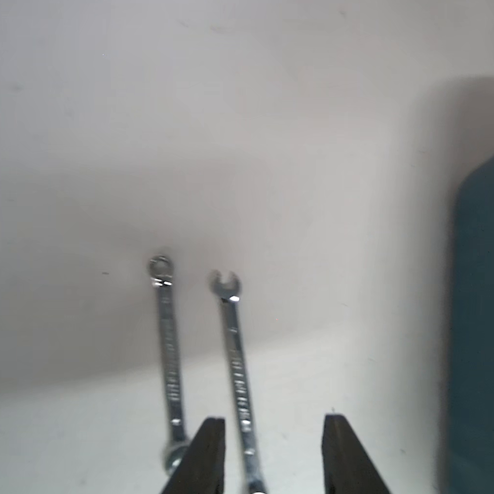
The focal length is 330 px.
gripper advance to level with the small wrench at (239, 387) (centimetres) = 5
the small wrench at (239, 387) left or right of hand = left
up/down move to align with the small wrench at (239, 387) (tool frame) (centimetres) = down: 5
